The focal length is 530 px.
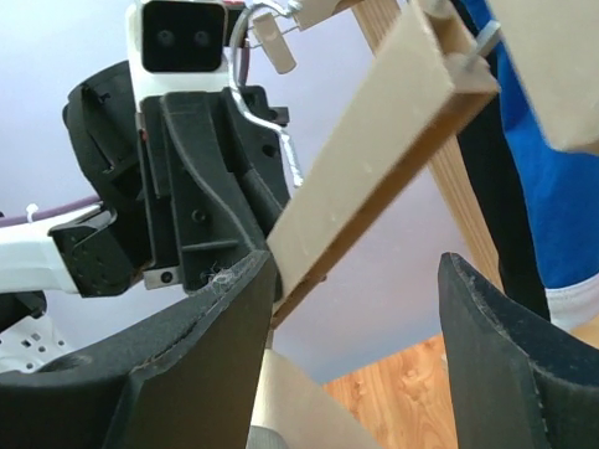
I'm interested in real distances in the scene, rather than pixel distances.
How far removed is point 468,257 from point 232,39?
1.987ft

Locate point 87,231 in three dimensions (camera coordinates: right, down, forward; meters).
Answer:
(-0.140, 0.004, 0.381)

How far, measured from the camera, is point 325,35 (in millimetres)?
722

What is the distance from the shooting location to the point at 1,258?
47.0cm

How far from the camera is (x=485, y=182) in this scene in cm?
24.8

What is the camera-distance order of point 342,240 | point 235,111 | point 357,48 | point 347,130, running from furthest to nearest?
point 357,48
point 235,111
point 342,240
point 347,130

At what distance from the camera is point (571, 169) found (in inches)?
8.08

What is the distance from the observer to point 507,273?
259 mm

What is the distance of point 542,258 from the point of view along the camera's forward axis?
20.8cm

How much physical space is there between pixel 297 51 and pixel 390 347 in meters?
0.468

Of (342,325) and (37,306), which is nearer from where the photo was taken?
(37,306)

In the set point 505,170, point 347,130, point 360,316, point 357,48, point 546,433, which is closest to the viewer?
point 546,433

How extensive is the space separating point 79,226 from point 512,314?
34.6 cm

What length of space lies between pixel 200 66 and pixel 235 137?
0.175 feet

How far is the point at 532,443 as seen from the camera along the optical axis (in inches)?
2.16

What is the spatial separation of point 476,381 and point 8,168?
2.745ft

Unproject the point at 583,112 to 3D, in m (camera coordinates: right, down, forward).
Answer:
(0.037, -0.015, 0.065)

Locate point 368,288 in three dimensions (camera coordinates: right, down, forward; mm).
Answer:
(109, 97, 818)

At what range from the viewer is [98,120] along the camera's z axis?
343mm

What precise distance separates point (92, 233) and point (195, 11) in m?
0.175

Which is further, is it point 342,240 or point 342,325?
point 342,325

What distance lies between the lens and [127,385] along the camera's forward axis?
0.065 m

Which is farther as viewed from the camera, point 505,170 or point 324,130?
point 324,130
